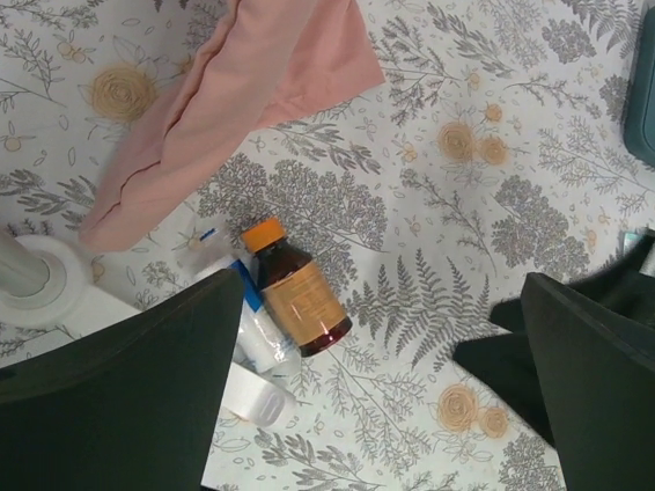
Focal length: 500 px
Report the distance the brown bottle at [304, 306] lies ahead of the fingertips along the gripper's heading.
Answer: 9.4 centimetres along the approach axis.
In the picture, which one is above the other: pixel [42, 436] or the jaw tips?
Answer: In the picture, the jaw tips are above pixel [42, 436].
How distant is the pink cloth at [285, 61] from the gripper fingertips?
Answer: approx 12.5 centimetres
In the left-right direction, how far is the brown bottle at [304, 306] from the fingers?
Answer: My estimate is 5.8 centimetres to the left.
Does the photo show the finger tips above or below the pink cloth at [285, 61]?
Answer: In the photo, the finger tips are below the pink cloth at [285, 61].
